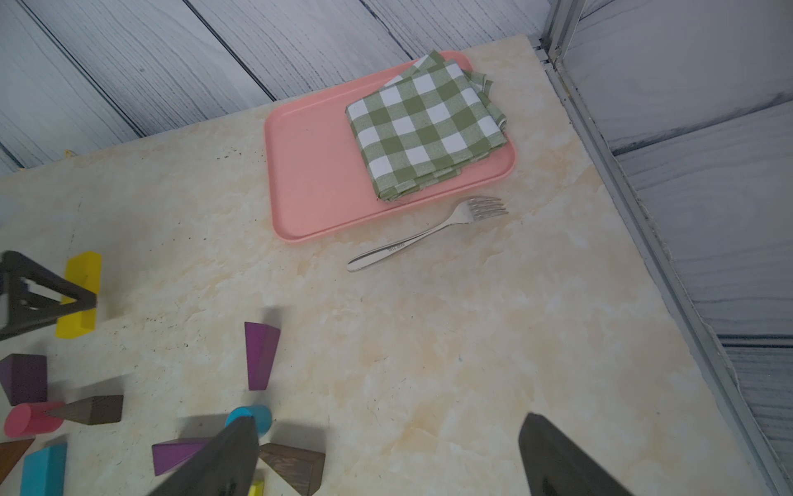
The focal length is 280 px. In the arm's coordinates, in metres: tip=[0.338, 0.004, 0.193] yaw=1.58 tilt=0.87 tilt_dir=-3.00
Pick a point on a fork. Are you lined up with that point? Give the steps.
Fork: pixel (426, 236)
Where the gripper would land if lowered straight down: (421, 400)
Error right in the image ≈ 0.010 m
Error up in the image ≈ 0.159 m
Image right, in the arm's axes = (cos(yaw), sin(yaw)) = (cos(1.58), sin(1.58)) = (-0.009, 1.000)
Image up, in the arm's axes = (-sin(yaw), cos(yaw)) = (-1.000, -0.009)
Move = error right · image right + error up · image up = 0.010 · (-0.009, 1.000) + 0.159 · (-1.000, -0.009) = (-0.159, 0.009) m
Target = tip + move = (0.338, 0.004) + (-0.159, 0.009) = (0.179, 0.013) m
Distance to move = √((-0.159)² + 0.009²) = 0.159 m
Lined up (within 0.02 m)? 0.159 ≥ 0.02, so no
